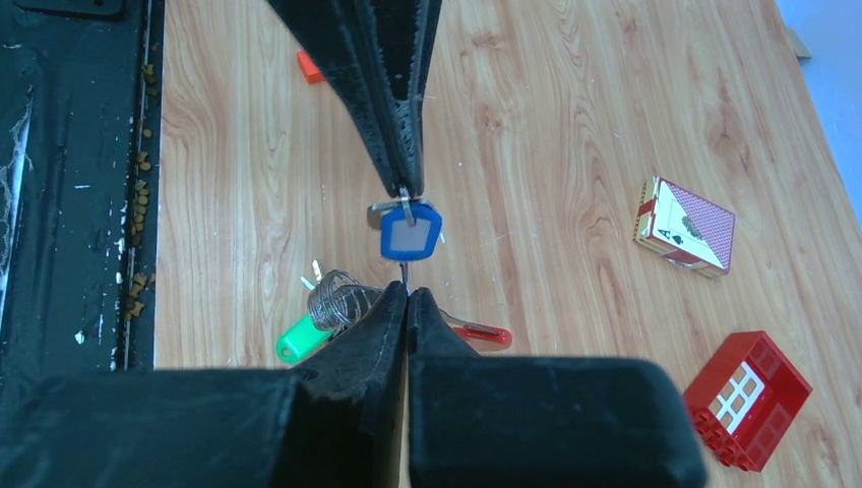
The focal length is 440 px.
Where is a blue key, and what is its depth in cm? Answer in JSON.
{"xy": [408, 243], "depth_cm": 15.1}
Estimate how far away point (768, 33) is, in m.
0.541
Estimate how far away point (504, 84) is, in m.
0.419
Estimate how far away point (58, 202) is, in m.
0.298
